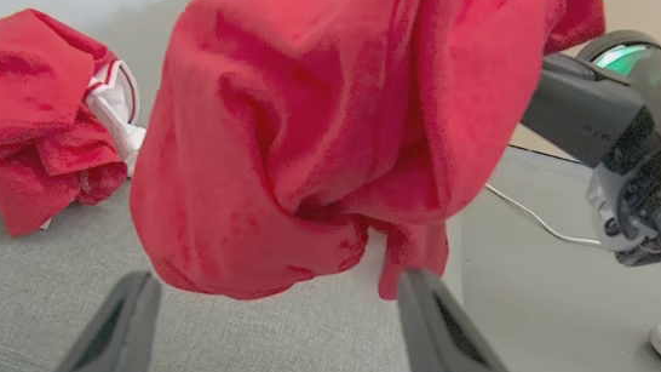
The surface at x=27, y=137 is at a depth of 36.2 cm.
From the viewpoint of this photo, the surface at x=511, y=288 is 115.6 cm away.
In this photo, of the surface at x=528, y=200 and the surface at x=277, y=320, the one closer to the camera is the surface at x=277, y=320.
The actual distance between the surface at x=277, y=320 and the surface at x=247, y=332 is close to 2.4 cm.
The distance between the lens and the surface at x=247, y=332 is 38.2 cm.
